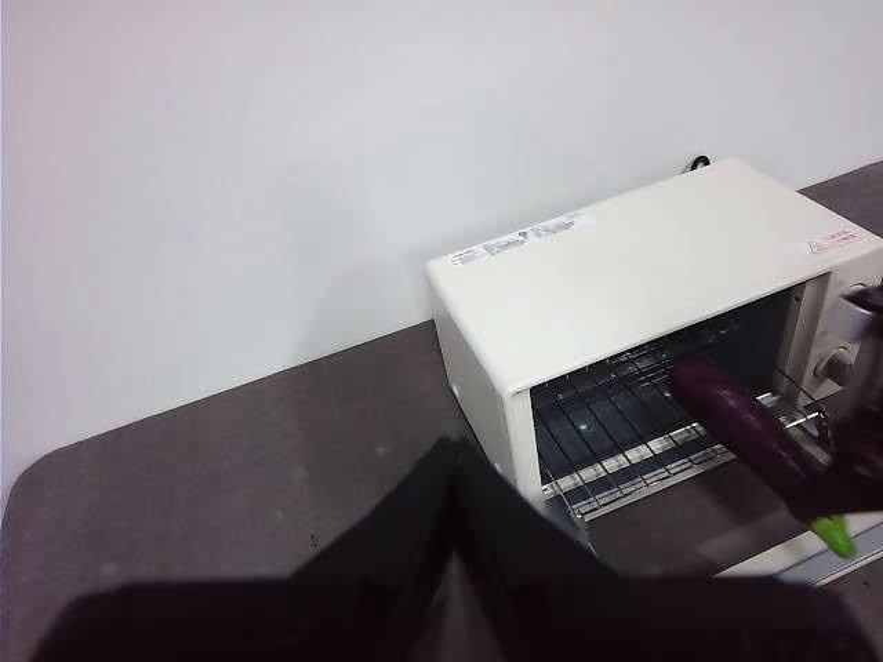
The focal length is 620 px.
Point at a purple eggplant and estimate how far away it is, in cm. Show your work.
Pixel: (762, 448)
Edges: (679, 363), (805, 483)
Apparent size = sqrt((805 - 679)^2 + (483 - 363)^2) = 174 px
Physical size: about 13.9 cm
Depth = focal length * physical size / apparent size = 620 * 13.9 / 174 = 49.5 cm
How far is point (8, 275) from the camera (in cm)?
68.1
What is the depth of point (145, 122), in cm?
64.1
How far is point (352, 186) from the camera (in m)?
0.75
